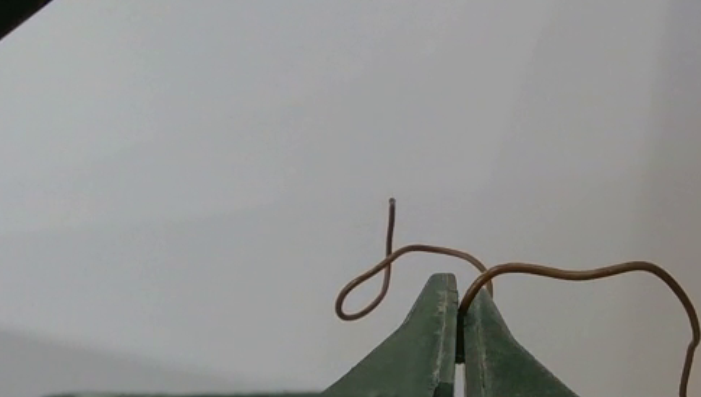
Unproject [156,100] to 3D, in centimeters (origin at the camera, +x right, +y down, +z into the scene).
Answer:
(-18.1, -9.4, 64.3)

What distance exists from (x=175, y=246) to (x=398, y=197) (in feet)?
0.752

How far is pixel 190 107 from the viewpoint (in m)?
0.646

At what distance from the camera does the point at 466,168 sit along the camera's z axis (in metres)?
0.667

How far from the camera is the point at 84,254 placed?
0.662 m

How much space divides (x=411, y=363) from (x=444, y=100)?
58.4 centimetres

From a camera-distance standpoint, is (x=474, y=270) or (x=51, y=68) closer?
(x=51, y=68)

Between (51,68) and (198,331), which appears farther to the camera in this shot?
(198,331)

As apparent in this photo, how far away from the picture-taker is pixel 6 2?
10.295 feet

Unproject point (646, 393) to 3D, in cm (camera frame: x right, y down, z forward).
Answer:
(36.6, 24.3, 71.7)

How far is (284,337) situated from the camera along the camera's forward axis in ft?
2.247

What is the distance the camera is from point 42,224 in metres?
0.655

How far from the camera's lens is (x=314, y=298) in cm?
68.1

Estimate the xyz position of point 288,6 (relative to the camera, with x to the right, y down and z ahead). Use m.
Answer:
(-0.057, -0.187, 0.635)

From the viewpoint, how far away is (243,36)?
638 millimetres

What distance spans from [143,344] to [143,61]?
28.2 centimetres

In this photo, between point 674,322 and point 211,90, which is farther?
point 674,322

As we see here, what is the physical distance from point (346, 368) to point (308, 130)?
26.2 centimetres

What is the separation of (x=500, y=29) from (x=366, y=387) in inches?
24.26

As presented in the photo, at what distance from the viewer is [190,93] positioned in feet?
2.111

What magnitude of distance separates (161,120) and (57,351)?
254mm
